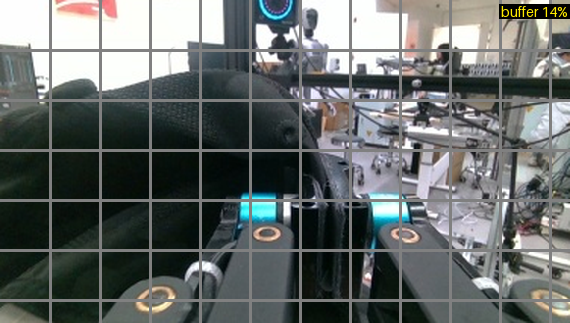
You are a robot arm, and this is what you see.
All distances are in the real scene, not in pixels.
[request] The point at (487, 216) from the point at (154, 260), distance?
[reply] Approx. 109.5 in.
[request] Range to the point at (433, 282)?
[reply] Approx. 2.3 in.
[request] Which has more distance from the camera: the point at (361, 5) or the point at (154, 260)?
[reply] The point at (361, 5).
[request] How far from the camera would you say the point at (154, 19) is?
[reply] Approx. 122.5 in.
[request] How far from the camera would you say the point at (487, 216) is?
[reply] Approx. 94.6 in.
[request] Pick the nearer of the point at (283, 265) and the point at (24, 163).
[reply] The point at (283, 265).
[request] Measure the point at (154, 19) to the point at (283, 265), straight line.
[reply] Approx. 140.3 in.
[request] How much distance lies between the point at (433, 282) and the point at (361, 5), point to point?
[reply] Approx. 222.4 in.
